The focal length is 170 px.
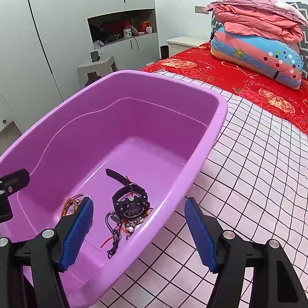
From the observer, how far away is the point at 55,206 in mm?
309

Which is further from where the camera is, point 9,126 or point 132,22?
point 132,22

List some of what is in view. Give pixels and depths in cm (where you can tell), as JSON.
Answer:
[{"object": "cords", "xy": [116, 234]}, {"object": "bracelets", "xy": [70, 205]}, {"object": "watch", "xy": [130, 205], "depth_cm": 28.9}]

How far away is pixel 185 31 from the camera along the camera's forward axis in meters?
1.675

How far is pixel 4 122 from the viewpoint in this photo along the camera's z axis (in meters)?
1.388

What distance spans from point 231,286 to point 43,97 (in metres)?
1.704

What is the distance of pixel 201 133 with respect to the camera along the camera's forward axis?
1.035 feet

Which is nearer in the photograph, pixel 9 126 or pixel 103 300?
pixel 103 300

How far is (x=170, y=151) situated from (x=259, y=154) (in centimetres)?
26.4

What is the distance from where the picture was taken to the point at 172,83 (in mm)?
292

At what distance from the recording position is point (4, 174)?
188mm

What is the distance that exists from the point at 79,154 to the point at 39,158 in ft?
0.311

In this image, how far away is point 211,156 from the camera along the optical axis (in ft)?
1.312

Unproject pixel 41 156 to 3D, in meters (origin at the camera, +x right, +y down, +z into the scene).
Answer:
(-0.203, 0.002, 0.253)

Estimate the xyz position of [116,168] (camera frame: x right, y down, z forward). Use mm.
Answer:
(-90, 35, 389)

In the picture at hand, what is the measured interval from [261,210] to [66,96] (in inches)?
68.70

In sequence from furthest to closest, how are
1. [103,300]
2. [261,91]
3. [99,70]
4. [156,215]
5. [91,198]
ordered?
[99,70] > [261,91] > [91,198] > [103,300] > [156,215]

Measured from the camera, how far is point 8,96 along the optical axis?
951mm
